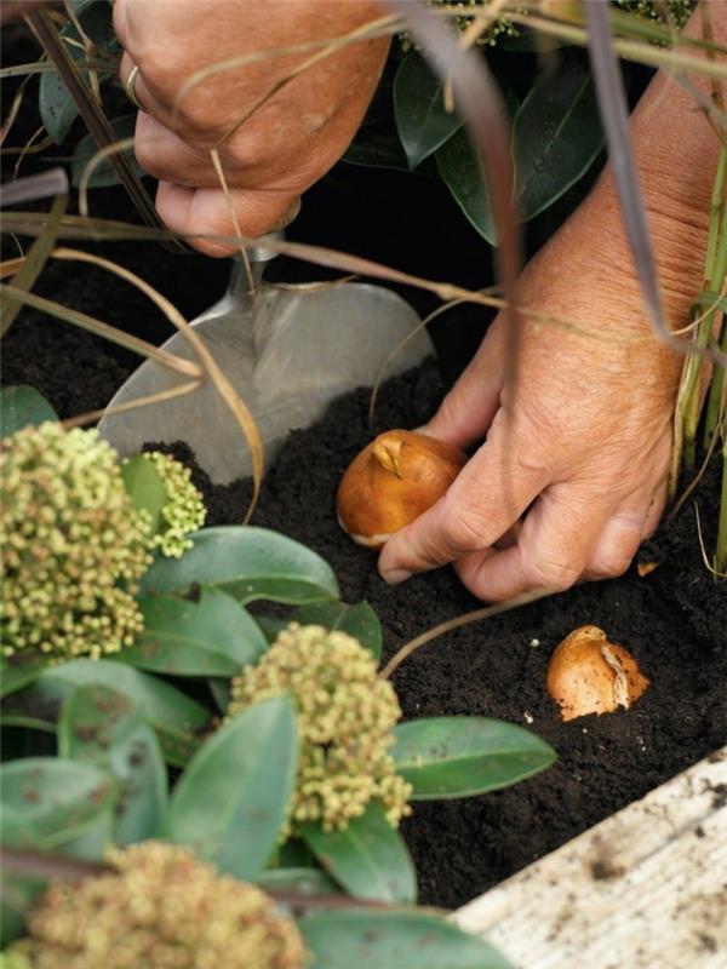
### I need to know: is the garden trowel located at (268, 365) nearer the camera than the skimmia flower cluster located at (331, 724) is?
no

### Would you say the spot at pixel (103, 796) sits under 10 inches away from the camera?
no

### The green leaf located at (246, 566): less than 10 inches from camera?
no

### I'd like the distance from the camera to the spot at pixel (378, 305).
approximately 29.8 inches

